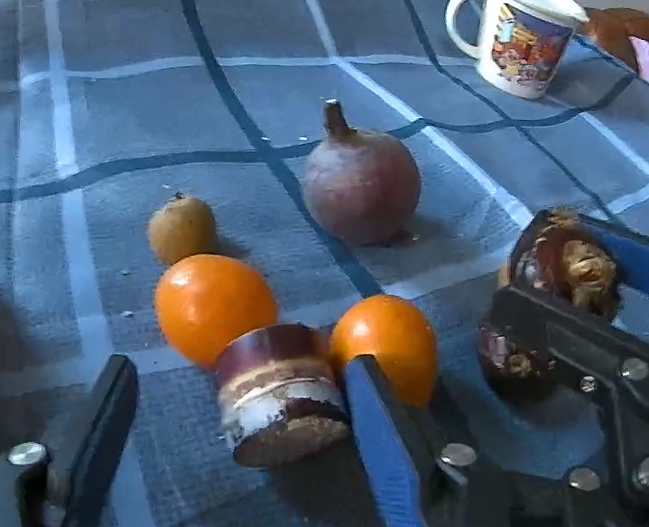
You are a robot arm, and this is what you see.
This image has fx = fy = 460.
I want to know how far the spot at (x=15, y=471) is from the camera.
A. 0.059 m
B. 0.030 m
A. 0.059 m
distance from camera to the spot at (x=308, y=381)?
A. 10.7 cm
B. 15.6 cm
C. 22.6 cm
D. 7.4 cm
A. 10.7 cm
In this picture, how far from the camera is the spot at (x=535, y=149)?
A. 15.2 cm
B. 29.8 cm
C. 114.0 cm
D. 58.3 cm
B. 29.8 cm
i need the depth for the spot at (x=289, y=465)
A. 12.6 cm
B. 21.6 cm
A. 12.6 cm
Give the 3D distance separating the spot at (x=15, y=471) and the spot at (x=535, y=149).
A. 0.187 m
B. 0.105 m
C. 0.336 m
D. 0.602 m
C. 0.336 m
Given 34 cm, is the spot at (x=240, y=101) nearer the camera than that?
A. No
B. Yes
B. Yes
